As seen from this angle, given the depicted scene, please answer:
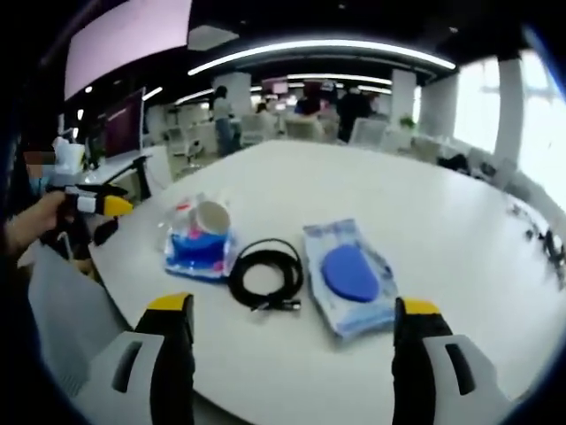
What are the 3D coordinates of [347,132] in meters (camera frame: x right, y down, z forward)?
(0.792, -1.188, 2.393)

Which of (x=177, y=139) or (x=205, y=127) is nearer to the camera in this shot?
(x=177, y=139)

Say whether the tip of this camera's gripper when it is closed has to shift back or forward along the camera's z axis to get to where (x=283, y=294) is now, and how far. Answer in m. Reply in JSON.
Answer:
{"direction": "forward", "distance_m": 0.102}

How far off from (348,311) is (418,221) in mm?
316

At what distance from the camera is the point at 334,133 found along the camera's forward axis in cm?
265.1

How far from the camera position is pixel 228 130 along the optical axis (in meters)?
3.340

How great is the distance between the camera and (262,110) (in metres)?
2.799

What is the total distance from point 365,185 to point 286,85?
3.323 m

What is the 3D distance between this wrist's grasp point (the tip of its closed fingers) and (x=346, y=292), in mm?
124

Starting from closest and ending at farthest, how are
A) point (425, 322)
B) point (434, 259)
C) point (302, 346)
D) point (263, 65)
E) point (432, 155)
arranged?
point (425, 322) < point (302, 346) < point (434, 259) < point (432, 155) < point (263, 65)

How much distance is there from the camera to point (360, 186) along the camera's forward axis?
1.793ft

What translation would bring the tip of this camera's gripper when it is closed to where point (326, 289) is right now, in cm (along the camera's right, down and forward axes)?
(3.7, 4.3, 10.9)

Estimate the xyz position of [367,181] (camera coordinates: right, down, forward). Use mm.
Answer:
(256, -118, 587)

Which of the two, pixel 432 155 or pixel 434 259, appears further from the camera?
pixel 432 155

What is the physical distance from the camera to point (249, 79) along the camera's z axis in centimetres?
455.1

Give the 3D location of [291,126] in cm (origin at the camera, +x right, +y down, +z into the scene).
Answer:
(0.2, -118.1, 226.6)

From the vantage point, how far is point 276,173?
631mm

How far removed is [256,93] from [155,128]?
3228 mm

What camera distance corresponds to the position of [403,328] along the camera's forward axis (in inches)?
2.51

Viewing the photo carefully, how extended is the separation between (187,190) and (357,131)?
1881mm

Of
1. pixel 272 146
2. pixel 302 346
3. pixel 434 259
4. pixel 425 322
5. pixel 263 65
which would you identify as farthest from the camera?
pixel 263 65

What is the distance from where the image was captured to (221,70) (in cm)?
405.9

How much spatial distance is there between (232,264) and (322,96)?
11.198ft

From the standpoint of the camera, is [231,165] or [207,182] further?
[231,165]

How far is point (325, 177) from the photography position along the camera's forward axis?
0.602 m

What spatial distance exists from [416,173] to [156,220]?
3.206ft

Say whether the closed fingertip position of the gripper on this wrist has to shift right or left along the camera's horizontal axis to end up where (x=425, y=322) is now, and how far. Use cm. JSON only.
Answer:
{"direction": "right", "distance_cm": 5.2}
